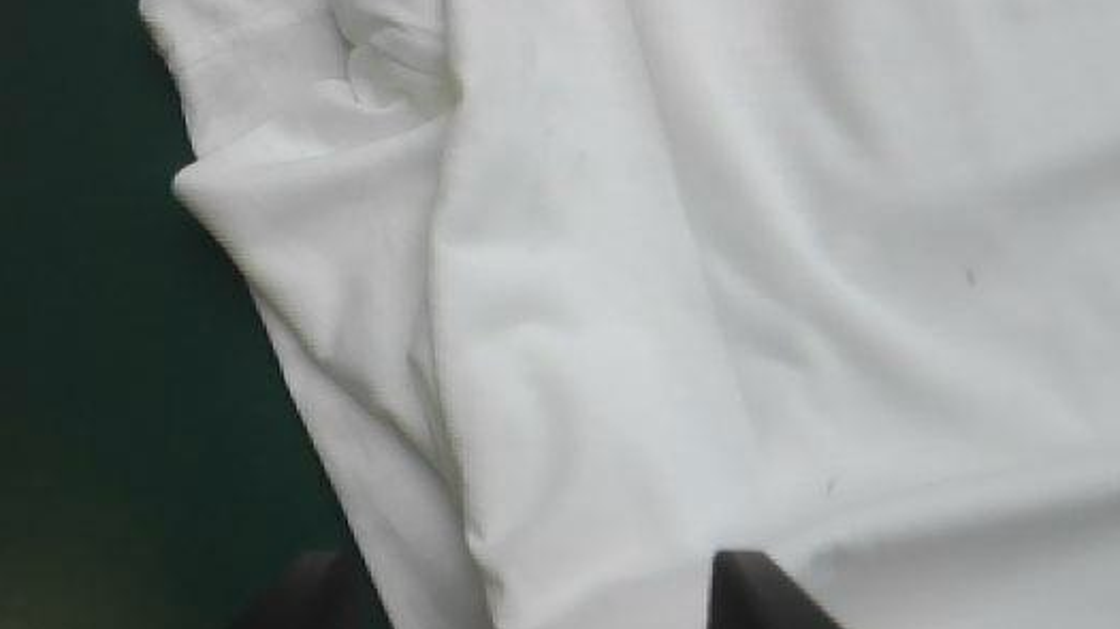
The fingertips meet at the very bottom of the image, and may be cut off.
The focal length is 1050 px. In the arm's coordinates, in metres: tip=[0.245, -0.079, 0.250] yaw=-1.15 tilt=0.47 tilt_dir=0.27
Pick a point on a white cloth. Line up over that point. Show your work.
White cloth: pixel (670, 224)
Spot straight below the gripper: (498, 540)
Offset right in the picture ≈ 0.053 m
Offset up in the picture ≈ 0.084 m
Picture right, in the arm's axes = (cos(yaw), sin(yaw)) = (cos(-1.15), sin(-1.15)) = (0.408, -0.913)
Picture up, in the arm's axes = (-sin(yaw), cos(yaw)) = (0.913, 0.408)
Move = offset right · picture right + offset up · picture up = 0.053 · (0.408, -0.913) + 0.084 · (0.913, 0.408) = (0.098, -0.014) m
New position = tip + move = (0.245, -0.079) + (0.098, -0.014) = (0.343, -0.093) m
Length of the move = √(0.098² + (-0.014)²) = 0.099 m
Lined up before the move (within 0.02 m)? 0.099 ≥ 0.02, so no
